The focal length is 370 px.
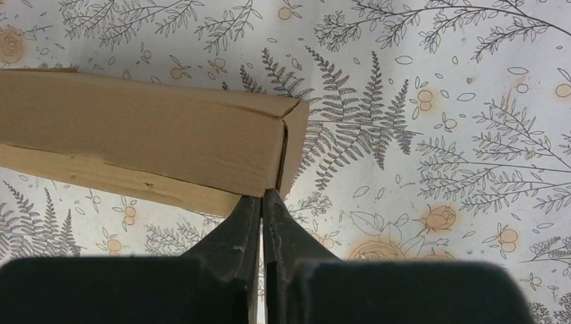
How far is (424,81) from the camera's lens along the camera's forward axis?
0.238 m

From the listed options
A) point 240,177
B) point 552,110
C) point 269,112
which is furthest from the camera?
point 552,110

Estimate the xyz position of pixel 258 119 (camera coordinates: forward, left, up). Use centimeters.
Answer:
(15.7, 1.2, 1.8)

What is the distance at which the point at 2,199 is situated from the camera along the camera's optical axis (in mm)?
311

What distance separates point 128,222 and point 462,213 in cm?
25.2

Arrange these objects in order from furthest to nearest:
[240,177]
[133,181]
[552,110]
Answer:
[552,110]
[133,181]
[240,177]

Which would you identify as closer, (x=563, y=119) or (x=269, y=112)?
(x=269, y=112)

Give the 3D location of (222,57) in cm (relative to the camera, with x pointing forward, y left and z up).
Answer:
(25.3, 4.5, 7.3)

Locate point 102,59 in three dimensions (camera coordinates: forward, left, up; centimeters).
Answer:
(26.7, 13.9, 7.8)

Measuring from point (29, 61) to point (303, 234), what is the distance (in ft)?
0.963

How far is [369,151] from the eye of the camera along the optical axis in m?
0.253

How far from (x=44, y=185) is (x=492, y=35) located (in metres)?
0.355

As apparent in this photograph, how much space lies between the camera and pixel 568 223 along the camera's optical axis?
244 mm

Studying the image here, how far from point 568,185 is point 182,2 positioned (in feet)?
0.920

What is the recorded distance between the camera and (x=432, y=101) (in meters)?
0.240

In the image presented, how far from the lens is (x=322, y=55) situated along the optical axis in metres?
0.243

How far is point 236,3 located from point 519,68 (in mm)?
183

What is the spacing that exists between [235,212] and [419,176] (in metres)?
0.175

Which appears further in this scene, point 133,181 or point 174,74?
point 174,74

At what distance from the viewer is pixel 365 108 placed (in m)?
0.247

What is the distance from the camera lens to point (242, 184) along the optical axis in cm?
13.8

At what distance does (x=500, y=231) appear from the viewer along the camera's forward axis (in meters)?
0.252
